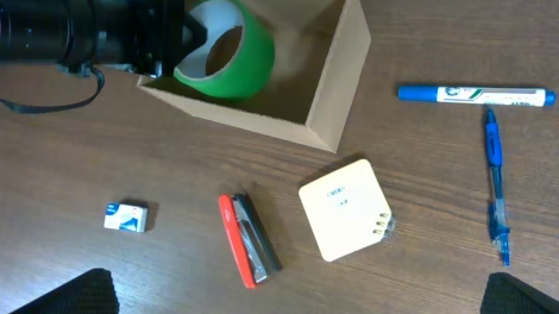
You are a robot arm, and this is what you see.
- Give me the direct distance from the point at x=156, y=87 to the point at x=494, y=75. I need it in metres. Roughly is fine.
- I'd say 0.35 metres.
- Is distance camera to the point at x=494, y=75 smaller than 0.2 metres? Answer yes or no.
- no
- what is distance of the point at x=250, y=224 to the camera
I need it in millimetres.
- Roughly 412 millimetres.
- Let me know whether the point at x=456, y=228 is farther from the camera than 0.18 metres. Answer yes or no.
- yes
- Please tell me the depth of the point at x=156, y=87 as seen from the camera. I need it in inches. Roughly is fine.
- I'd estimate 16 inches.
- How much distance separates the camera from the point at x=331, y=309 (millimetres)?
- Its depth is about 382 millimetres.
